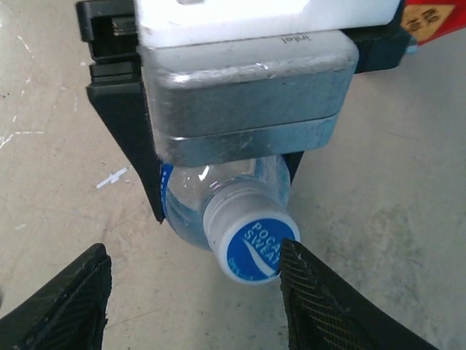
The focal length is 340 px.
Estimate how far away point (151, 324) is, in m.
0.311
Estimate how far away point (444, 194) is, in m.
0.467
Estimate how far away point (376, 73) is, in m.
0.449
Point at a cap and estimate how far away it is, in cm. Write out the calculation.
Position in the image: (246, 226)
Endpoints: (216, 257), (282, 207)
Apparent size = sqrt((282 - 216)^2 + (257 - 207)^2) = 83 px
Physical size ≈ 2.8 cm
Depth = focal length * physical size / apparent size = 340 * 2.8 / 83 = 11.5 cm
